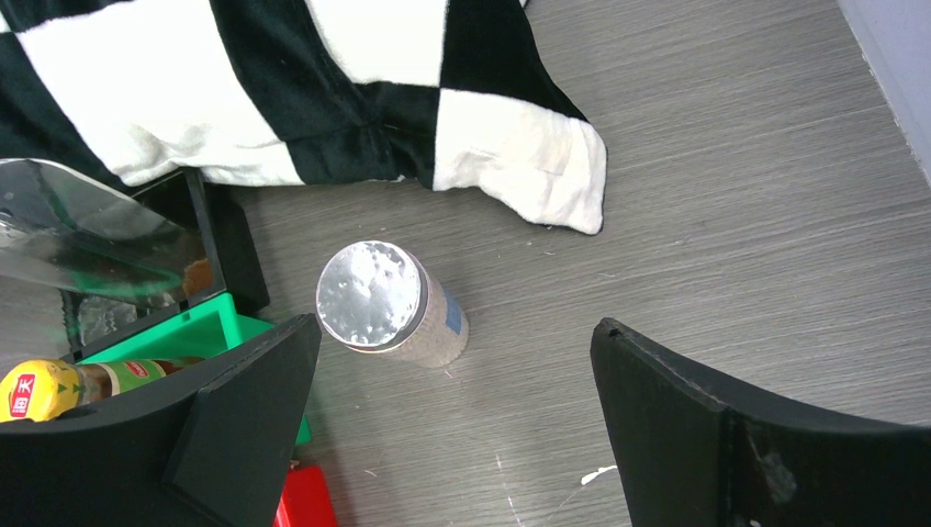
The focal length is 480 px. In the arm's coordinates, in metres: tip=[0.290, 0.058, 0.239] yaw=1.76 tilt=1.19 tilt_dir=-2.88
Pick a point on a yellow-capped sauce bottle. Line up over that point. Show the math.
Yellow-capped sauce bottle: pixel (46, 387)
Going straight down, the gripper lands at: (511, 382)
Offset right in the image ≈ -0.190 m
Offset up in the image ≈ -0.014 m
Image right, in the arm's axes = (cos(yaw), sin(yaw)) = (cos(1.76), sin(1.76)) = (-0.188, 0.982)
Image up, in the arm's axes = (-sin(yaw), cos(yaw)) = (-0.982, -0.188)
Move = offset right × image right + offset up × image up = -0.190 × (-0.188, 0.982) + (-0.014) × (-0.982, -0.188) = (0.049, -0.184) m
Target = tip + move = (0.290, 0.058) + (0.049, -0.184) = (0.339, -0.126) m
Distance to move = √(0.049² + (-0.184)²) = 0.190 m
Lined up before the move (within 0.02 m)? 0.190 ≥ 0.02, so no
